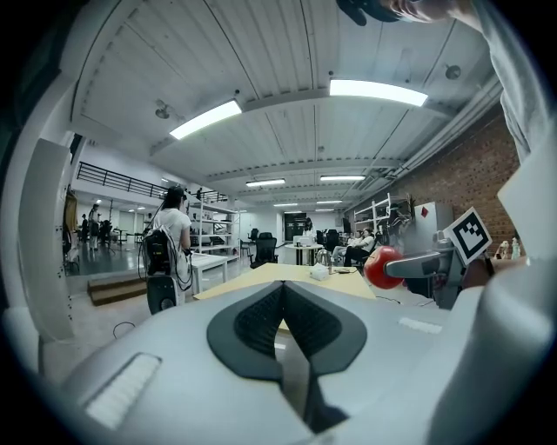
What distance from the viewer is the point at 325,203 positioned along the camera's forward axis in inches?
215.23

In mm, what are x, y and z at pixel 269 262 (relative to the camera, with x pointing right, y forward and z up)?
(-274, 2953, -975)

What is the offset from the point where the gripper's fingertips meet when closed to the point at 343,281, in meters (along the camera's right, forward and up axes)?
(0.470, 0.803, -0.422)

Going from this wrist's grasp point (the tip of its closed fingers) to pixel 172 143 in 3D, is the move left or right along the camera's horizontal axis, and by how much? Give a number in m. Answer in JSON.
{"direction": "left", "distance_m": 1.991}

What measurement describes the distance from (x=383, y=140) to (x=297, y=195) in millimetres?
3648

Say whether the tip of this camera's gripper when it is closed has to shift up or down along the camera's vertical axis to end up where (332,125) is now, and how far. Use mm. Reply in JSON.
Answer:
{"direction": "up", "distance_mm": 1672}

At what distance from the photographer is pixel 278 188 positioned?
511.8cm

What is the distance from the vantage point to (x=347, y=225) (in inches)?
207.06

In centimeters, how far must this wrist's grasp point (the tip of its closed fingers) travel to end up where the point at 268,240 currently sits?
301.9

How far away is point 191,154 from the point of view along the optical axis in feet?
8.399

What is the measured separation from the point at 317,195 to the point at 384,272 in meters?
5.374

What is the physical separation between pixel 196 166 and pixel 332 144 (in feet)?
11.427

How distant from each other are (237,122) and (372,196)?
5165 millimetres

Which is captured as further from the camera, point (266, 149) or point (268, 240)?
point (268, 240)

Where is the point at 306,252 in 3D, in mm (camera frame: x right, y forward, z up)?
(766, 3868, -985)

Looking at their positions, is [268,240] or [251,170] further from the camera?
[251,170]

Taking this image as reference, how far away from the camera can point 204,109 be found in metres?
1.441

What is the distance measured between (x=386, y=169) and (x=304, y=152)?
251.0cm

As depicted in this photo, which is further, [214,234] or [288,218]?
[288,218]

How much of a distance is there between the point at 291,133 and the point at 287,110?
53.1 cm

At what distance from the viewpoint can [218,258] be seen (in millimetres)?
1728

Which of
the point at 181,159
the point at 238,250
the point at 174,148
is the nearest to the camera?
the point at 174,148

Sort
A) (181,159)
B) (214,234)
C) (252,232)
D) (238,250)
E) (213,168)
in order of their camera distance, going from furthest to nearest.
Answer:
(252,232) > (238,250) > (214,234) > (213,168) > (181,159)

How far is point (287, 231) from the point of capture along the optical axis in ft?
19.799

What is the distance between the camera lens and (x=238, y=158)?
2987mm

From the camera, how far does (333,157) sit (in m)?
2.947

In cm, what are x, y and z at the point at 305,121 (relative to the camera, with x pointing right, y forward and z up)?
(40.0, 184.4, 161.1)
